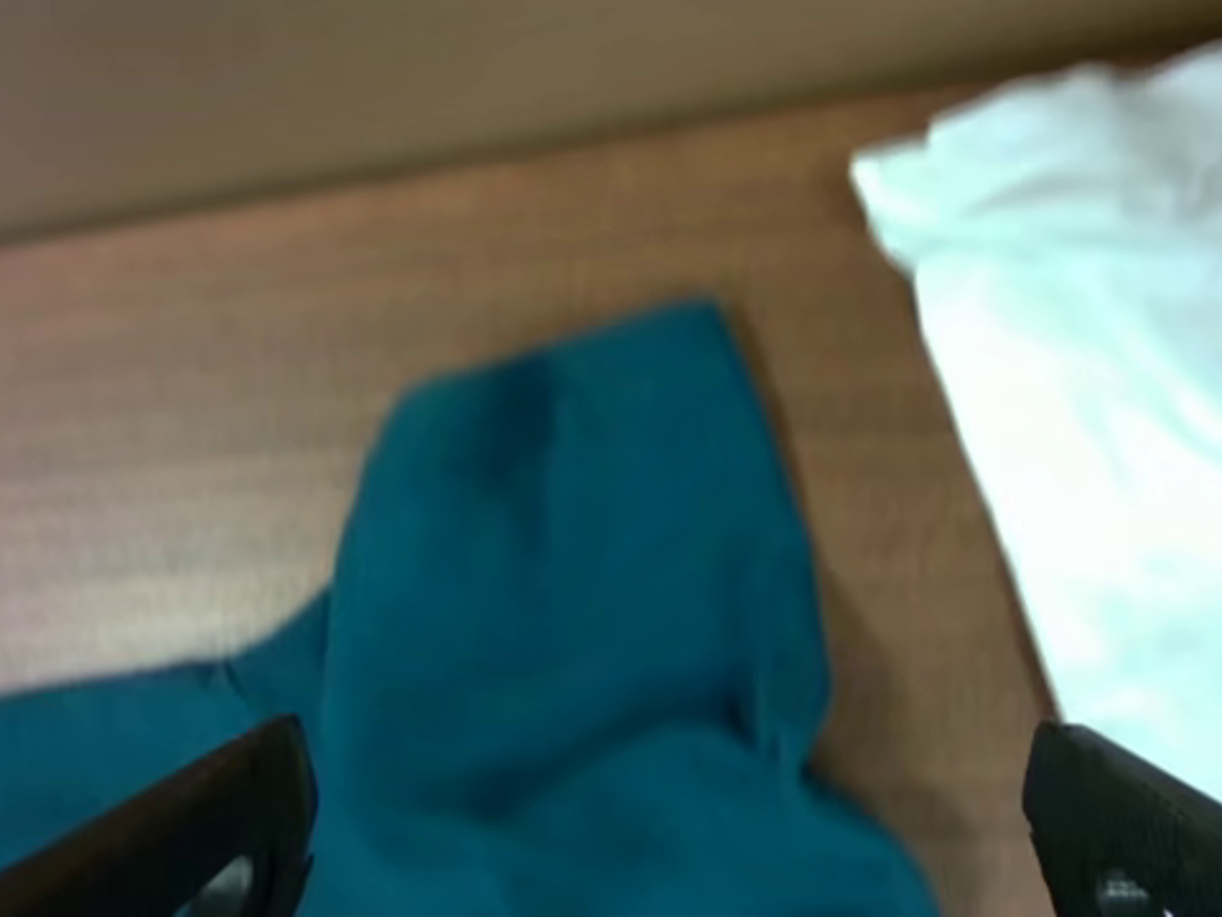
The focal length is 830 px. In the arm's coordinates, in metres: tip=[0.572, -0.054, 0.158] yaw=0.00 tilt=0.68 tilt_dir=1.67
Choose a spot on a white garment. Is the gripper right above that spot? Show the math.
White garment: pixel (1195, 238)
Spot straight below the gripper: (733, 701)
Error right in the image ≈ 0.141 m
Error up in the image ≈ 0.135 m
Image right, in the arm's axes = (cos(yaw), sin(yaw)) = (cos(0.00), sin(0.00)) = (1.000, 0.000)
Image up, in the arm's axes = (-sin(yaw), cos(yaw)) = (0.000, 1.000)
Move = error right · image right + error up · image up = 0.141 · (1.000, 0.000) + 0.135 · (0.000, 1.000) = (0.141, 0.135) m
Goal = tip + move = (0.572, -0.054) + (0.141, 0.135) = (0.713, 0.081) m
Length of the move = √(0.141² + 0.135²) = 0.195 m
Lined up (within 0.02 m)? 0.195 ≥ 0.02, so no
